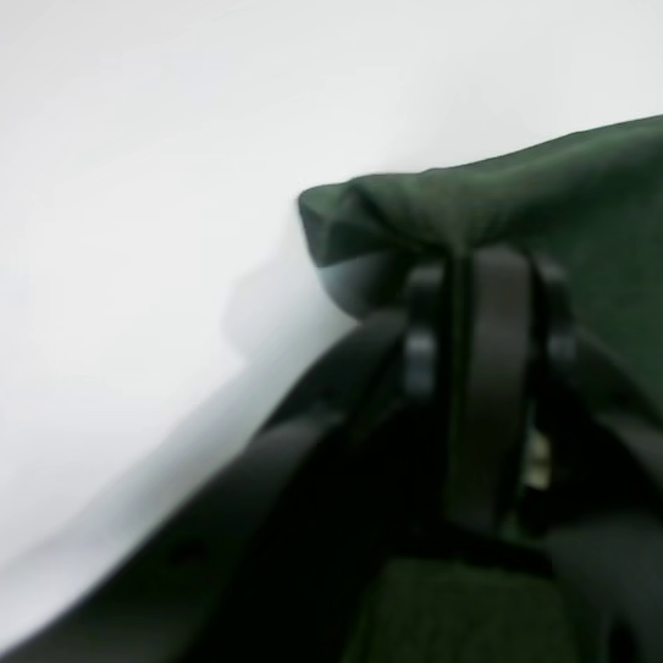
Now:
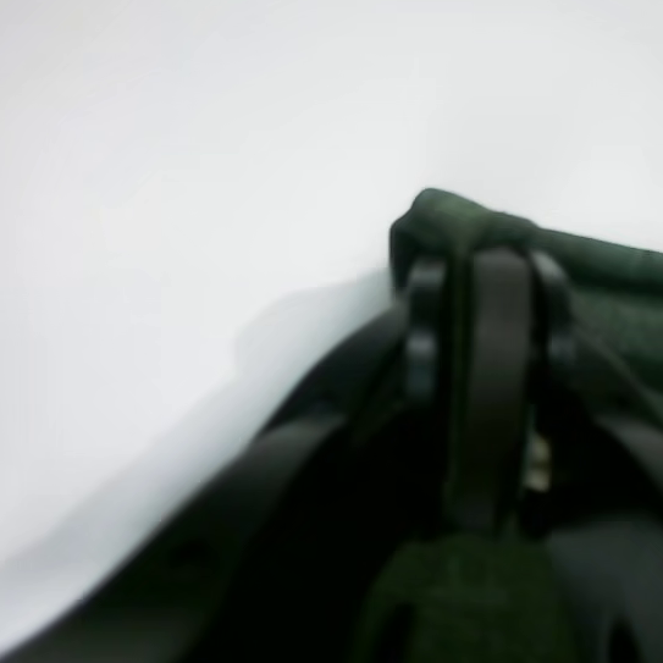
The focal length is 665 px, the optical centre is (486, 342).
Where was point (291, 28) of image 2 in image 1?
[258, 162]
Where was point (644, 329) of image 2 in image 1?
hidden
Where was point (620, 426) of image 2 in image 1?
on the gripper
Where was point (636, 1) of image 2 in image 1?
[635, 101]
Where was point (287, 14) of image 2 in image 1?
[254, 145]
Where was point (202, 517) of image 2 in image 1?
on the gripper
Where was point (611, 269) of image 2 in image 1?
hidden
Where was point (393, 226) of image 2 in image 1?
hidden
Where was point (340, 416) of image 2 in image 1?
on the gripper
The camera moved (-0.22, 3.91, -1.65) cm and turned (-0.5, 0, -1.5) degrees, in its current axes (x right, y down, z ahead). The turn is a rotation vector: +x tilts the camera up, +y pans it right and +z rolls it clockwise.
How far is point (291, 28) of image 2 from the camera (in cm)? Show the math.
In image 1: (258, 162)
Lens distortion: small
With the camera's turn undone = (258, 162) rotated by (0.5, 0, 1.5) degrees = (262, 150)
Parallax in y = 150 - 28 = 122 px
Pixels from centre = 150 - 342 = -192 px
Depth = (focal length * move down - pixels from centre * move ahead) / parallax = (665 * 3.91 - (-192) * (-1.65)) / 122 = (2600.15 - 316.8) / 122 = 2283.35 / 122 = 18.7 cm
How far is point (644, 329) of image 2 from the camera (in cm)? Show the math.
In image 1: hidden, so can't triangulate
Depth by eye ≈ 18.2 cm
